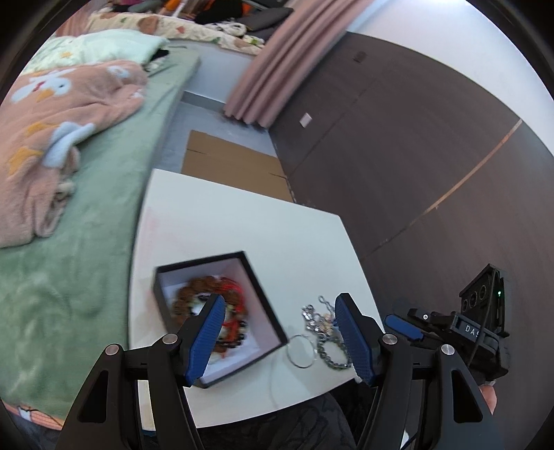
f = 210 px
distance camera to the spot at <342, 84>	1016 millimetres.
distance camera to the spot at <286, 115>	1503 millimetres.
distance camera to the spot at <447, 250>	544 millimetres.
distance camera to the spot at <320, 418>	269 millimetres.
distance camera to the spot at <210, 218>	309 millimetres.
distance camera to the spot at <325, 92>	1145 millimetres.
